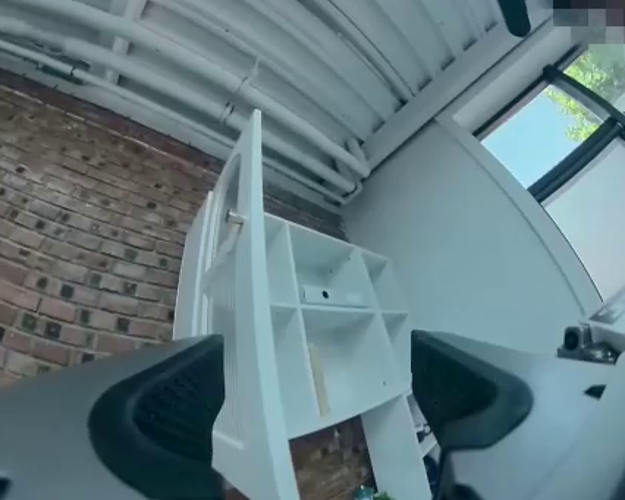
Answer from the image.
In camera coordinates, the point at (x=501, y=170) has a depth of 1001 mm.
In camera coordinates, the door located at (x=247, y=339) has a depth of 211 mm.
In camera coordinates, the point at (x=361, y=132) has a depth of 1699 mm.
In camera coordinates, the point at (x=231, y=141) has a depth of 1177 mm.
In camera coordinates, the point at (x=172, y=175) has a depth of 980 mm.
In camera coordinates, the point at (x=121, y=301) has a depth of 609 mm.
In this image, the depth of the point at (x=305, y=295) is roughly 713 mm.
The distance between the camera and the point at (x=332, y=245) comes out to 1042 mm.
